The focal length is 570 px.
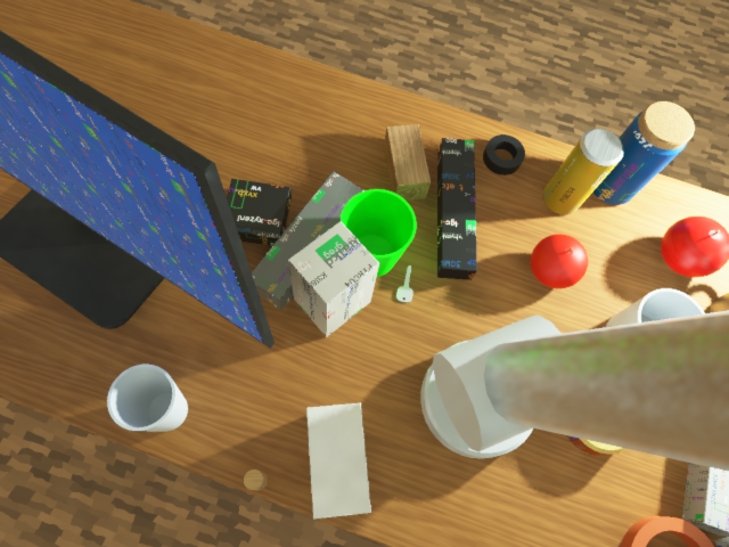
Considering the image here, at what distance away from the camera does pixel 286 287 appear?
2.240 ft

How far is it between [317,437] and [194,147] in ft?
1.443

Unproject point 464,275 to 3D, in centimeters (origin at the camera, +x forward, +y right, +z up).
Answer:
(73.0, 12.9, -0.2)

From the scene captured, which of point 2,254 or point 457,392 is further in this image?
point 2,254

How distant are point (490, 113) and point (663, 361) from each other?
1.693 m

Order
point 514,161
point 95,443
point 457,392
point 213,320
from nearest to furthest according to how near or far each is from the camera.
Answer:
point 457,392, point 213,320, point 514,161, point 95,443

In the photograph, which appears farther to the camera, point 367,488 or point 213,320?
point 213,320

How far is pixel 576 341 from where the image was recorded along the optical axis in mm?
387

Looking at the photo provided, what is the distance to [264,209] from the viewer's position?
733mm

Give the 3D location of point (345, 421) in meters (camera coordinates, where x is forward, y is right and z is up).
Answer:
(0.614, -0.020, -0.160)

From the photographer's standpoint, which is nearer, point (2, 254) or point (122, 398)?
point (122, 398)

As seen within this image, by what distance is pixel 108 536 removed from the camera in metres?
1.335

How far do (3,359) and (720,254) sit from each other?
881 millimetres

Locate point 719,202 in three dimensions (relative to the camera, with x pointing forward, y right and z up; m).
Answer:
(0.815, 0.511, 0.102)

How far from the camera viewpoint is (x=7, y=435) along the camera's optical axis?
4.597 ft

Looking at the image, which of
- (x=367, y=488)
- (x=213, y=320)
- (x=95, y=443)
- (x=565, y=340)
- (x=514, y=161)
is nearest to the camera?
(x=565, y=340)

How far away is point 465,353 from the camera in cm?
54.4

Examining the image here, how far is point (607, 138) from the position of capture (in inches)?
26.72

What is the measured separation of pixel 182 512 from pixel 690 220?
4.088 ft

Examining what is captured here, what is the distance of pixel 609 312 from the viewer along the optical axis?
0.741 meters

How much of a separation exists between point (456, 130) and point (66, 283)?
0.565 meters

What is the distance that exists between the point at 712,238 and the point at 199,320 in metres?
0.646

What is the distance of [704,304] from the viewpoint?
2.473 ft
